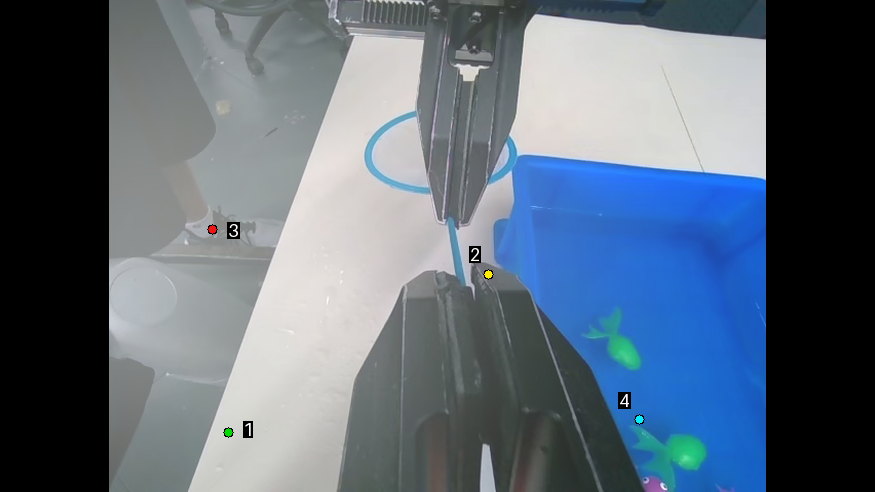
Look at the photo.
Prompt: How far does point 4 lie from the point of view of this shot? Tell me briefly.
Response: It's 0.249 meters away.

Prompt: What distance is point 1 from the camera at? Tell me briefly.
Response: Point 1 sits about 0.250 meters away.

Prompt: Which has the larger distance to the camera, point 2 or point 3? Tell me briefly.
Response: Point 3 lies farther out.

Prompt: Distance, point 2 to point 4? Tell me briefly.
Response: Close to 0.230 meters.

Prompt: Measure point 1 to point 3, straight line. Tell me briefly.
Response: Approximately 0.817 meters.

